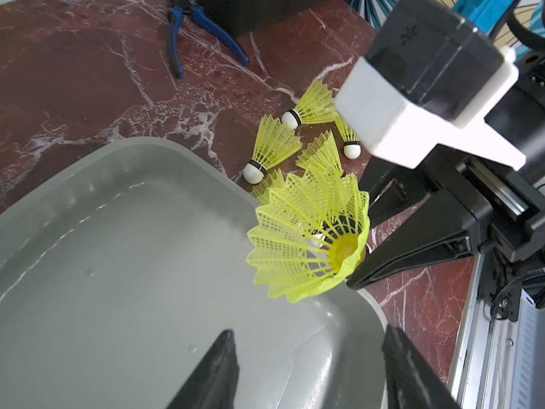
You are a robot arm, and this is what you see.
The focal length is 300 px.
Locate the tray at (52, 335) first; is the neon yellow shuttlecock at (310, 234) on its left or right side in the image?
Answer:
right
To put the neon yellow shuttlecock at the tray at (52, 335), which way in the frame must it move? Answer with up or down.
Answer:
down
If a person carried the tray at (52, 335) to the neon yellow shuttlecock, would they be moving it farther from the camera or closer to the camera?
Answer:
closer
